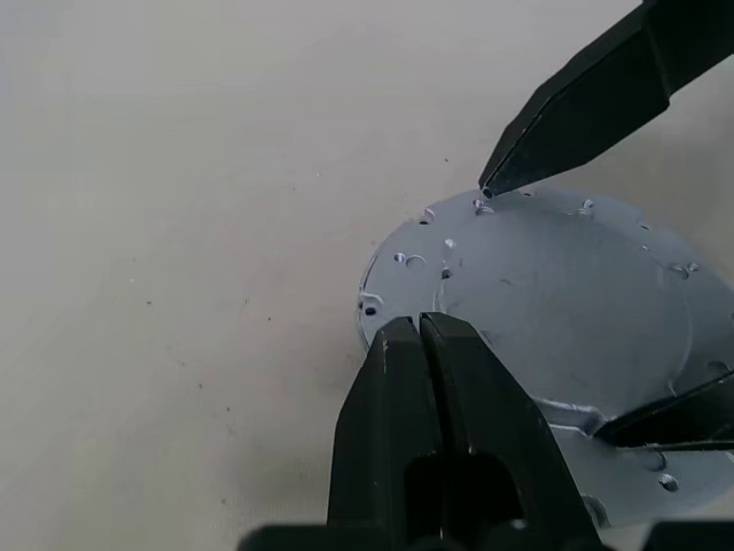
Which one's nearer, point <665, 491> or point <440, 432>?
Point <440, 432>
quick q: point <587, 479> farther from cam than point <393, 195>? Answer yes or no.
No
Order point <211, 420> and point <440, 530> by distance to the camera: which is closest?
Point <440, 530>
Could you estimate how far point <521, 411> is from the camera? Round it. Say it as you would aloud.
Seven centimetres
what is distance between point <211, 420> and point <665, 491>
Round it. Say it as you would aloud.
Eleven centimetres
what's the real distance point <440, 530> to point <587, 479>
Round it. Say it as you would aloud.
Five centimetres
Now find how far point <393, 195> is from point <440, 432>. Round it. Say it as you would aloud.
Thirteen centimetres
